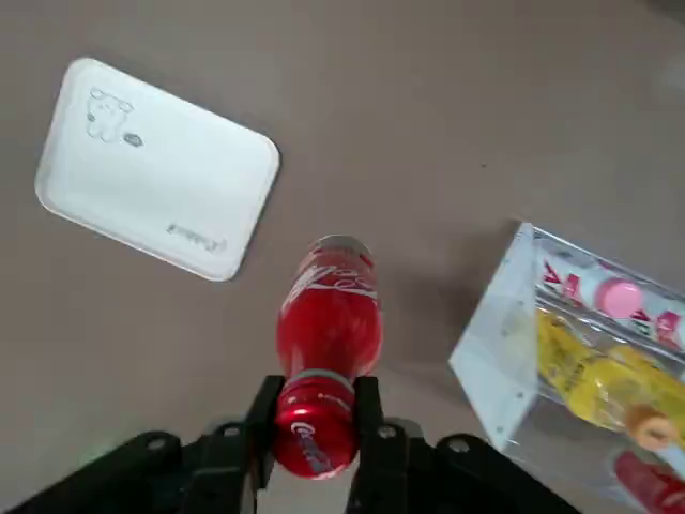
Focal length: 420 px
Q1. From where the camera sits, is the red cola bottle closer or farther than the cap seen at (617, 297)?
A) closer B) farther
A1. A)

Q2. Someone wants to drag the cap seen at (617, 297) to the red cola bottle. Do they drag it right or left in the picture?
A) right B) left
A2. B)

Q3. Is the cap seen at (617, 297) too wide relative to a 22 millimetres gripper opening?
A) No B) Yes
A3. B)

